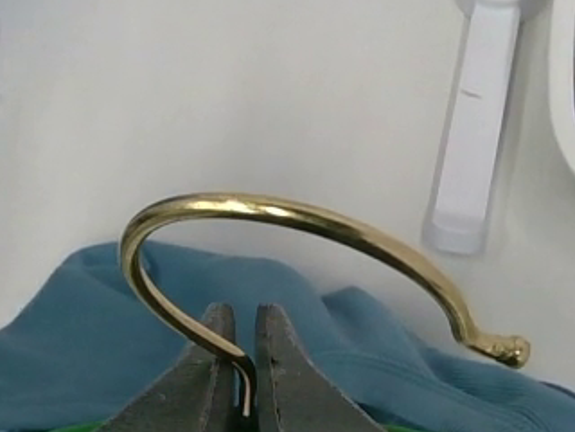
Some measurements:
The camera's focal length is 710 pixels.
distance from the spot at pixel [498, 20] to the spot at pixel [308, 393] in centimetres?
Answer:
39.3
Is the spot at pixel [498, 20] out past 18 centimeters from the camera? Answer yes or no.
Answer:
Yes
Which lies at the greater depth: the spot at pixel [286, 135] or the spot at pixel [308, 393]?
Answer:
spot at pixel [286, 135]
How far from the camera would you say the spot at pixel [103, 162] is in centimetres?
Answer:
48.6
Check whether the distance from the camera to the spot at pixel [176, 36] exceeds 90 centimeters. Answer yes or no.
Answer:
No
In this picture, how far from the camera is the spot at pixel [380, 90] in centimetres?
Answer:
46.1
Estimate the camera's range to the spot at pixel [406, 148]. Report lengths in centimetres.
Answer:
44.5
